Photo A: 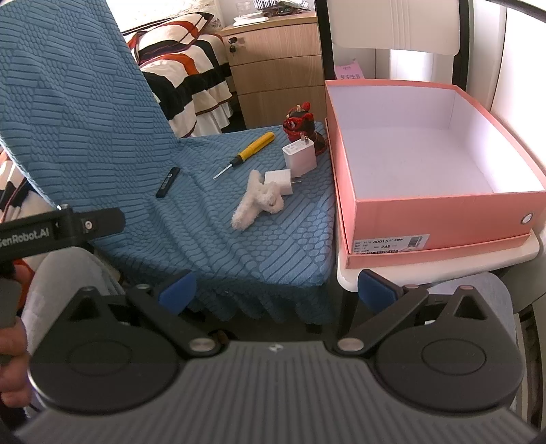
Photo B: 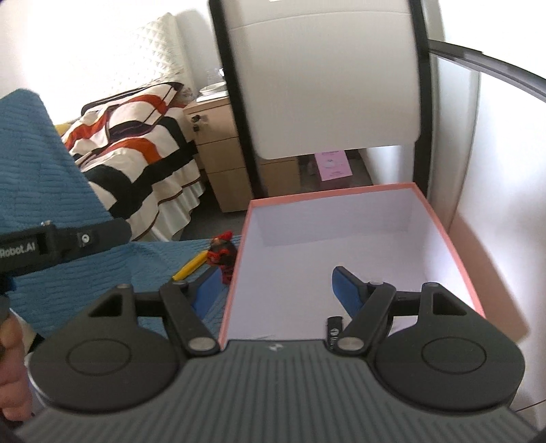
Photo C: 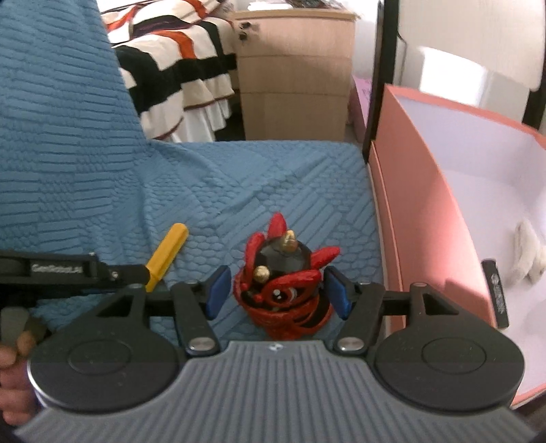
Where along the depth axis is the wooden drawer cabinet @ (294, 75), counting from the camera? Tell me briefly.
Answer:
Looks like 806 millimeters.
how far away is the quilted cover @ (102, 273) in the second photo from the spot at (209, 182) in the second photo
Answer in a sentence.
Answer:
They're about 837 millimeters apart.
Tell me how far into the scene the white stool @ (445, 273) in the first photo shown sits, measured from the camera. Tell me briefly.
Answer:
272 millimeters.
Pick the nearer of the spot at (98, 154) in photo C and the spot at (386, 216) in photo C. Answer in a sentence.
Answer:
The spot at (386, 216) in photo C sits closer.
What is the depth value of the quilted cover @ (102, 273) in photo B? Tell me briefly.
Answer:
Looks like 489 millimeters.
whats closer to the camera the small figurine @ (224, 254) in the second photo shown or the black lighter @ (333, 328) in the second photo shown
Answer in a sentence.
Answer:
The black lighter is the nearer one.
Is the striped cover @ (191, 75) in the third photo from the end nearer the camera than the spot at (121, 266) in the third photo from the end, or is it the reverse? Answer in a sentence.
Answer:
It looks like the spot at (121, 266) in the third photo from the end is nearer.
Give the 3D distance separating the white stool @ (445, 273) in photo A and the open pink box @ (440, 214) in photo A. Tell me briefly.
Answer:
~104 millimeters
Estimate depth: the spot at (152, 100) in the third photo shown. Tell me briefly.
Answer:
About 456 millimeters.
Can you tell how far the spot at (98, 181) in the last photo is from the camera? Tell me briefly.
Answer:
Somewhere near 304 millimeters.
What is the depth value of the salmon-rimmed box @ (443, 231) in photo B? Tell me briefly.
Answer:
Estimated at 311 millimeters.
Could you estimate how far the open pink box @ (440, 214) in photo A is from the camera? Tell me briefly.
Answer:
Roughly 224 millimeters from the viewpoint.
